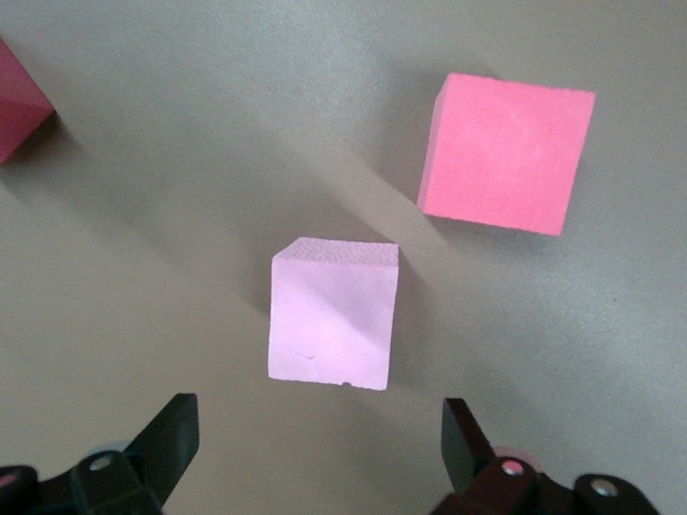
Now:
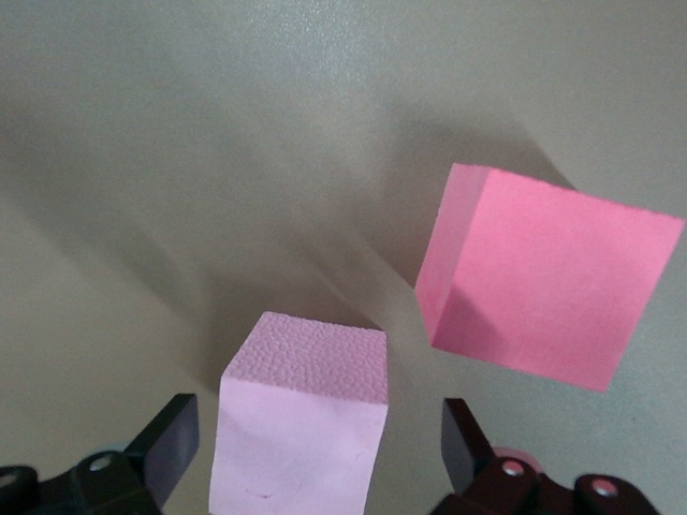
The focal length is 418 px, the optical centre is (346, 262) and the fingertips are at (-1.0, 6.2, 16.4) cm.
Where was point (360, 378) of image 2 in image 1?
[376, 258]
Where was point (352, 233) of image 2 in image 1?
[363, 169]
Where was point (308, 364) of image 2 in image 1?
[336, 254]
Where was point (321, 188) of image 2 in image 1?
[336, 135]
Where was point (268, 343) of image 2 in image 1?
[305, 248]
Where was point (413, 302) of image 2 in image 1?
[417, 214]
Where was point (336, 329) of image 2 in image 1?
[357, 243]
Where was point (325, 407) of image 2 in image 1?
[351, 274]
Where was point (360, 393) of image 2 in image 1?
[376, 263]
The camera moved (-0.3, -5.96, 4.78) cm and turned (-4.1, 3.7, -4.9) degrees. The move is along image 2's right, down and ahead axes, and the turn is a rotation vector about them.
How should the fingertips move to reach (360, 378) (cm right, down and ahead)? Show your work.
In image 1: (376, 258)
Lens distortion: small
Corrected for the turn = (376, 258) rotated by (4.1, -3.7, 4.9) degrees = (351, 230)
Parallax in y = 230 − 378 = -148 px
Pixels from centre = 230 − 262 = -32 px
Depth = (focal length × move down − pixels from centre × move ahead) / parallax = (418 × (-5.96) − (-32) × 4.78) / (-148) = (-2491.28 − (-152.96)) / (-148) = -2338.32 / (-148) = 15.8 cm
Right of the camera = (x − centre x) × depth / focal length = (360 − 346) × 15.8 / 418 = 0.5 cm
Down from the camera = (y − centre y) × depth / focal length = (378 − 262) × 15.8 / 418 = 4.4 cm
Offset = (right, down, depth) − fingertips = (0.5, 4.4, 15.8) − (-1.0, 6.2, 16.4) = (1.5, -1.8, -0.6) cm
Between the fingers? no
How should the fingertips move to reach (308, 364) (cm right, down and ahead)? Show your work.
In image 1: (336, 254)
Lens distortion: small
Corrected for the turn = (336, 254) rotated by (4.1, -3.7, 4.9) degrees = (311, 222)
Parallax in y = 222 − 364 = -142 px
Pixels from centre = 222 − 262 = -40 px
Depth = (focal length × move down − pixels from centre × move ahead) / parallax = (418 × (-5.96) − (-40) × 4.78) / (-142) = (-2491.28 − (-191.2)) / (-142) = -2300.08 / (-142) = 16.2 cm
Right of the camera = (x − centre x) × depth / focal length = (308 − 346) × 16.2 / 418 = -1.5 cm
Down from the camera = (y − centre y) × depth / focal length = (364 − 262) × 16.2 / 418 = 4.0 cm
Offset = (right, down, depth) − fingertips = (-1.5, 4.0, 16.2) − (-1.0, 6.2, 16.4) = (-0.5, -2.2, -0.2) cm
Between the fingers? no
